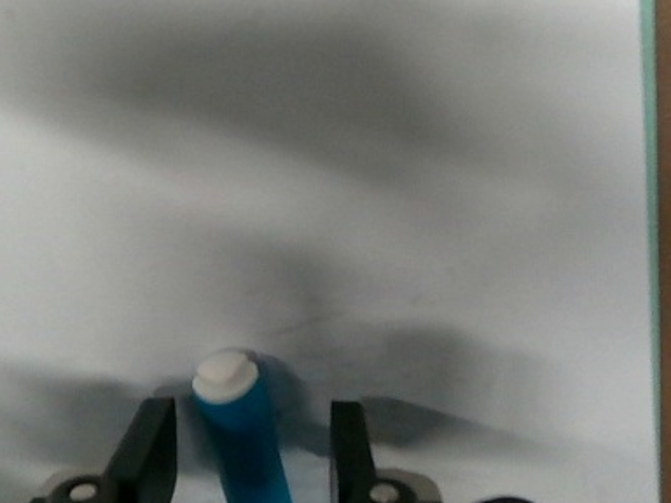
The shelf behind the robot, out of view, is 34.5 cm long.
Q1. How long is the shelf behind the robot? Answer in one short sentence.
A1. The shelf is 34.5 cm long.

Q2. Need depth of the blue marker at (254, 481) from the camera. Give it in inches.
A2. 6.3 in.

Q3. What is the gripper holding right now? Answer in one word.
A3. Nothing

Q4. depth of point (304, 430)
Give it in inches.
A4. 6.7 in.

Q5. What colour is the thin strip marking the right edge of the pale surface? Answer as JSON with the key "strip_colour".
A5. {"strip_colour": "green"}

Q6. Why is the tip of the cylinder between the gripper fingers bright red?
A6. It isn't red; it's white.

